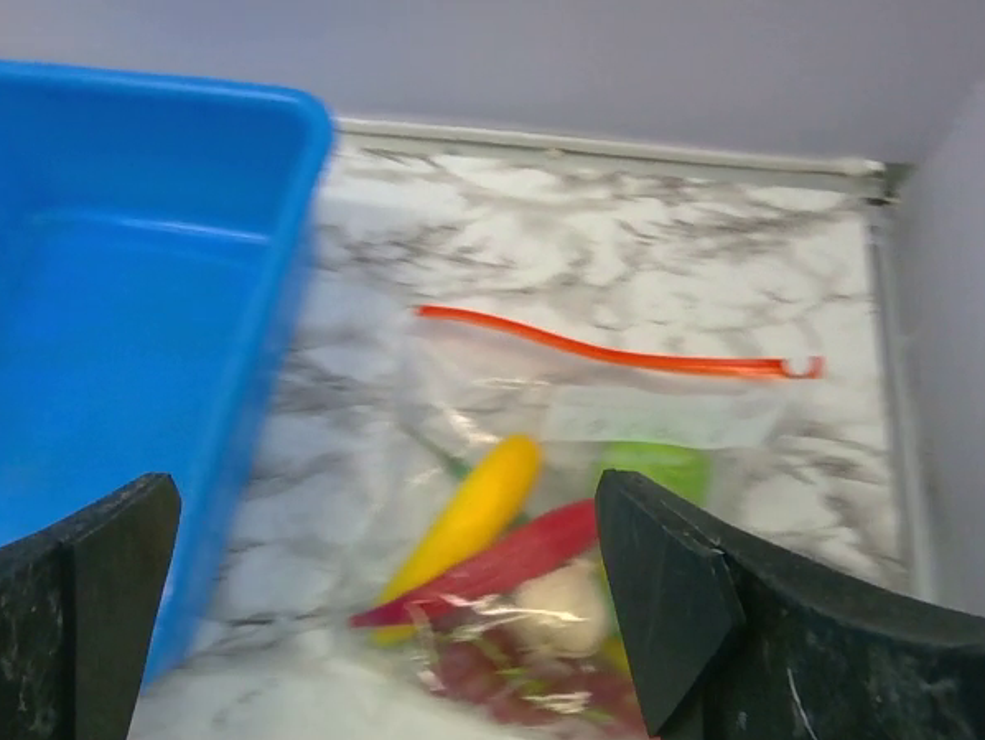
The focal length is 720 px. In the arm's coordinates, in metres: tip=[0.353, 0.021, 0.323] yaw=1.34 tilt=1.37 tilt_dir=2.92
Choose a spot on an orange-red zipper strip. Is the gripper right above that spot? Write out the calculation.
Orange-red zipper strip: pixel (705, 366)
Where the gripper would land: (435, 660)
Gap right in the picture ≈ 0.194 m
Gap up in the picture ≈ 0.198 m
Picture right, in the arm's axes = (cos(yaw), sin(yaw)) = (cos(1.34), sin(1.34)) = (0.229, 0.973)
Picture up, in the arm's axes = (-sin(yaw), cos(yaw)) = (-0.973, 0.229)
Move = gap right · picture right + gap up · picture up = 0.194 · (0.229, 0.973) + 0.198 · (-0.973, 0.229) = (-0.148, 0.234) m
New position = tip + move = (0.353, 0.021) + (-0.148, 0.234) = (0.205, 0.255) m
Distance to move = √((-0.148)² + 0.234²) = 0.277 m
Lined up (within 0.02 m)? 0.277 ≥ 0.02, so no
